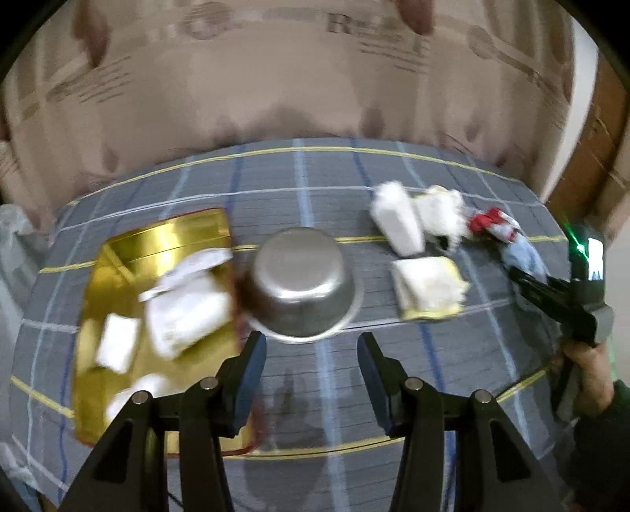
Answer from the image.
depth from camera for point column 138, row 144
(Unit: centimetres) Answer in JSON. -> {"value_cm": 34.4}
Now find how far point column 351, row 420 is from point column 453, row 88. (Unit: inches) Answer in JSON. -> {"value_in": 23.0}
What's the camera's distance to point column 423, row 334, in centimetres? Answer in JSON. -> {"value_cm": 21.5}
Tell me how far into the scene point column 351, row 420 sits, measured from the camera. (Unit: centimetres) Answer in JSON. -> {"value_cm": 16.9}
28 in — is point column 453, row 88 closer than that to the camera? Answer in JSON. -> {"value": true}
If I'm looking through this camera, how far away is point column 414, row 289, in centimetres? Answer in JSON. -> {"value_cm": 21.4}
